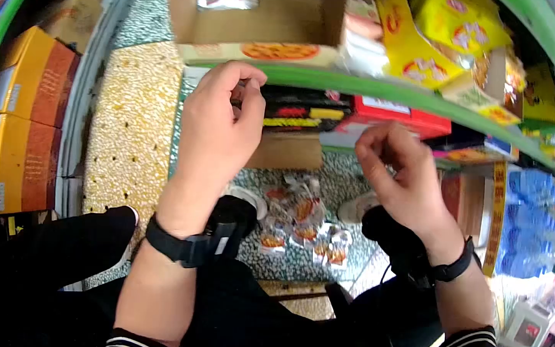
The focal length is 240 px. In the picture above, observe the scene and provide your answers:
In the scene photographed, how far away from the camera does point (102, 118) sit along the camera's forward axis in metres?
0.697

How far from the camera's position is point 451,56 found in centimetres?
20.3

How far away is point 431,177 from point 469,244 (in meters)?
0.112

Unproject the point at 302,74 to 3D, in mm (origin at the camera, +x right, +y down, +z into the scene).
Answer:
(44, -167, 371)

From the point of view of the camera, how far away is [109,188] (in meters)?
0.696

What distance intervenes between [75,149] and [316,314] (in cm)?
104.8

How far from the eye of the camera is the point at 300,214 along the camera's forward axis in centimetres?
68.5

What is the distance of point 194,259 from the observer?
8.34 inches

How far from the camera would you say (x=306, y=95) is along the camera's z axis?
39.3 cm

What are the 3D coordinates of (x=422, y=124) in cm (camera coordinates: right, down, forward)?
(30.5, -10.6, 42.2)

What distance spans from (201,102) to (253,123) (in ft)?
0.162

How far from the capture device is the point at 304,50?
0.253 m

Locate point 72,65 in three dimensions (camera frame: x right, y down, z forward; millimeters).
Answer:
(-699, -401, 527)

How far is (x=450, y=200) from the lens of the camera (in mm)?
687

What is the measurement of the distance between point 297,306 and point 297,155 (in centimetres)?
52.4

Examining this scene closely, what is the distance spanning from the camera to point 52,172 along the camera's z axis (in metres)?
0.511
